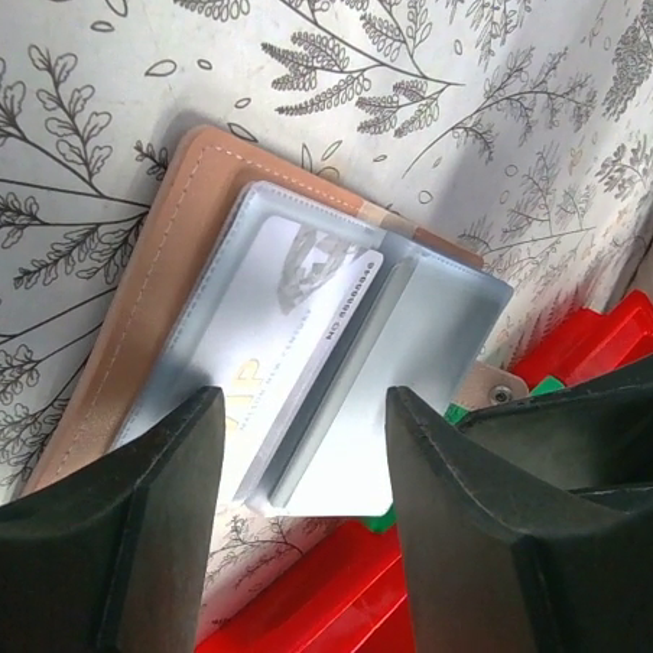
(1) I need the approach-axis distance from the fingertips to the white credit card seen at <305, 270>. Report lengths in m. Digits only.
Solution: 0.02
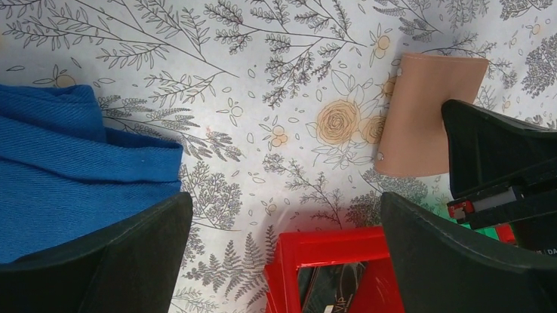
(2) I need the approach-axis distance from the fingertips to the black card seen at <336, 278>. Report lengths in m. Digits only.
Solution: 0.03
